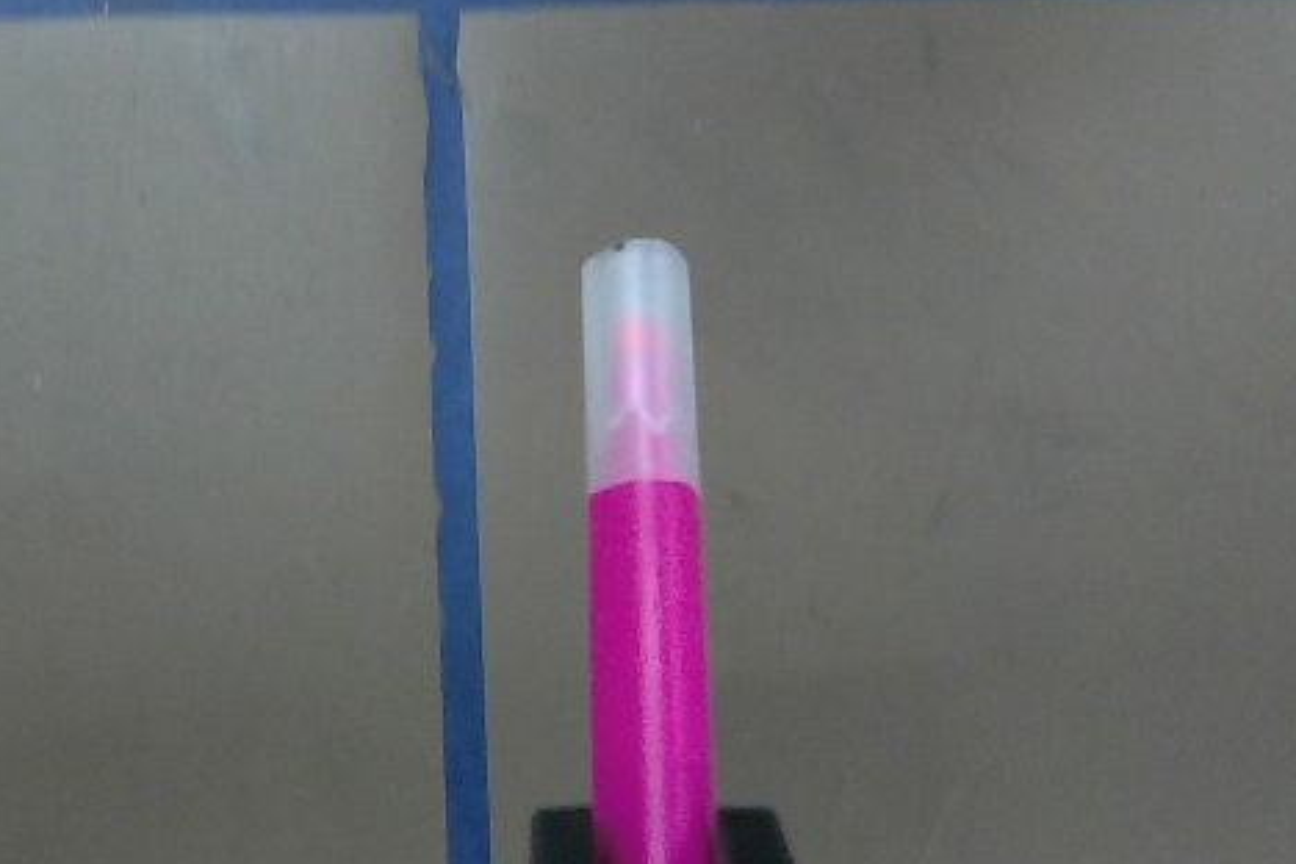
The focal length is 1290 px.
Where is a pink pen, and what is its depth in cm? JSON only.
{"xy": [649, 616], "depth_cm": 15.8}
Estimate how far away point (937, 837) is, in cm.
29.9
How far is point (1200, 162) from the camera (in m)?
0.317
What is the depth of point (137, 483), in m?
0.298
